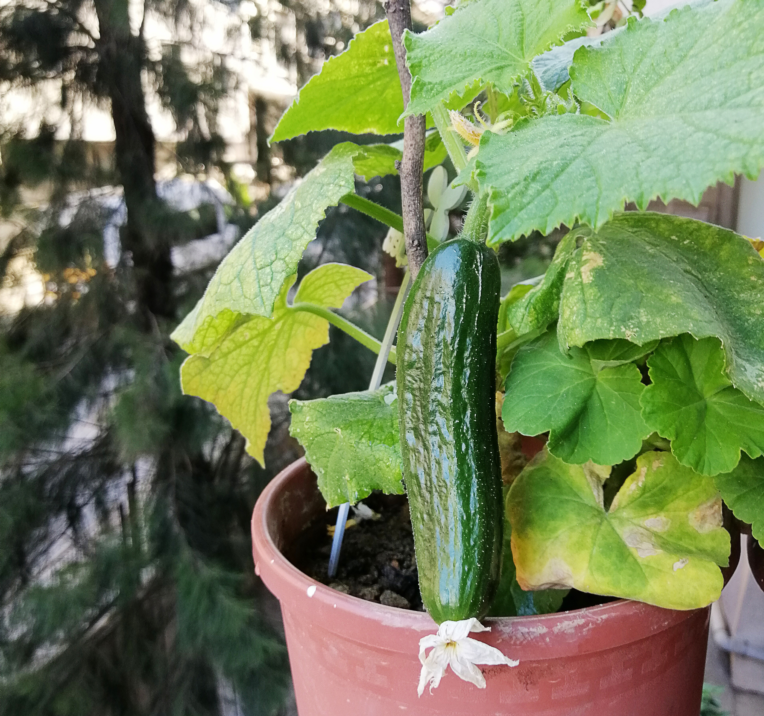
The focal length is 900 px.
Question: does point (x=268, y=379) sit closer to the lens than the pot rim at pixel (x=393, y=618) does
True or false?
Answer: false

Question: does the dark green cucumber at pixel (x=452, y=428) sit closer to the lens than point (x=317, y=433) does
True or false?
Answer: true

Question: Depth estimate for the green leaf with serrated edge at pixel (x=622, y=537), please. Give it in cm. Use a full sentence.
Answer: The camera is separated from the green leaf with serrated edge at pixel (x=622, y=537) by 40.0 cm.

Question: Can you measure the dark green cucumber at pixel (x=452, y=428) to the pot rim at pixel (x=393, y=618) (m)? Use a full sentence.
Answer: Taking depth into account, the dark green cucumber at pixel (x=452, y=428) and the pot rim at pixel (x=393, y=618) are 0.084 m apart.

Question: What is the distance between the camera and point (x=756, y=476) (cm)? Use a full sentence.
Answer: Point (x=756, y=476) lies at roughly 39.4 cm from the camera.

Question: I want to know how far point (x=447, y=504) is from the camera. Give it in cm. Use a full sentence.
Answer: The depth of point (x=447, y=504) is 38.0 cm.

